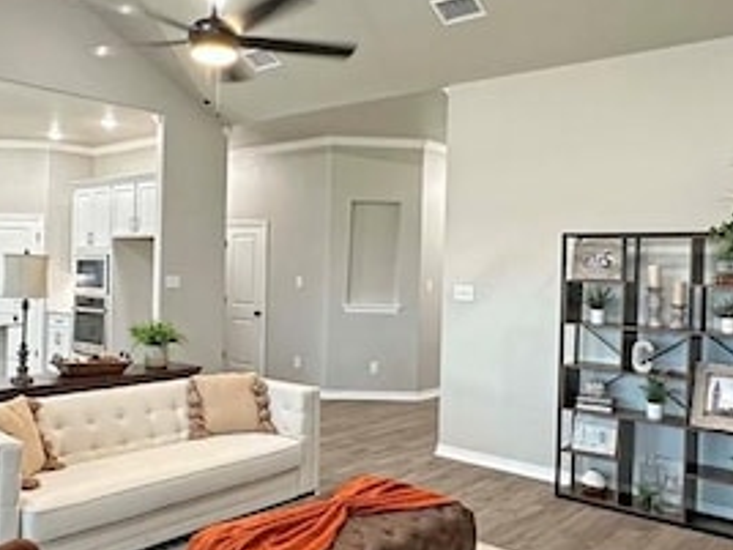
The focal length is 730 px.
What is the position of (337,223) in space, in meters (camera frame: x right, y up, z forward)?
(-0.36, 0.61, 8.59)

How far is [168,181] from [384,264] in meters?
3.01

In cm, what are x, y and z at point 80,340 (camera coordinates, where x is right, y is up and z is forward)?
(-354, -81, 883)

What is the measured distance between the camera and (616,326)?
488 cm

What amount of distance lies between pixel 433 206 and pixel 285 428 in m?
4.82

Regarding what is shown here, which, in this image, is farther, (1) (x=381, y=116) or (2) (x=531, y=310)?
(1) (x=381, y=116)

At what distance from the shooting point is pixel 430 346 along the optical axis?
8.86 metres

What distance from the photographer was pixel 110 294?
332 inches

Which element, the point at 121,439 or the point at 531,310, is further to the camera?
the point at 531,310

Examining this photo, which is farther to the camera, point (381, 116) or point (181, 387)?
point (381, 116)

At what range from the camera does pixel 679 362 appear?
4845 mm

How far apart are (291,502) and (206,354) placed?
295cm

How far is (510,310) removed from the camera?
18.5ft

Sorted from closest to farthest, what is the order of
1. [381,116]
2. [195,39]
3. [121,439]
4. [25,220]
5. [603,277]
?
[195,39], [121,439], [603,277], [381,116], [25,220]

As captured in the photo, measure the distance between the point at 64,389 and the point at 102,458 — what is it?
851mm

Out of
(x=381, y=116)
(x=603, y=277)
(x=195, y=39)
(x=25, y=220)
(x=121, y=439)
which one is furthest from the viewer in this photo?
(x=25, y=220)

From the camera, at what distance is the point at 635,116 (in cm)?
503

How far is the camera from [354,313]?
8639mm

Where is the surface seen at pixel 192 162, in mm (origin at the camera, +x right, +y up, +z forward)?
(-1700, 1083, 7006)

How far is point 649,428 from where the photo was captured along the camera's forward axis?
5000mm

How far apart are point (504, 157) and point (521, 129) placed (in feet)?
0.77

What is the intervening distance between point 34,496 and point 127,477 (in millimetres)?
453

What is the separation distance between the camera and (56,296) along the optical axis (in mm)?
9000
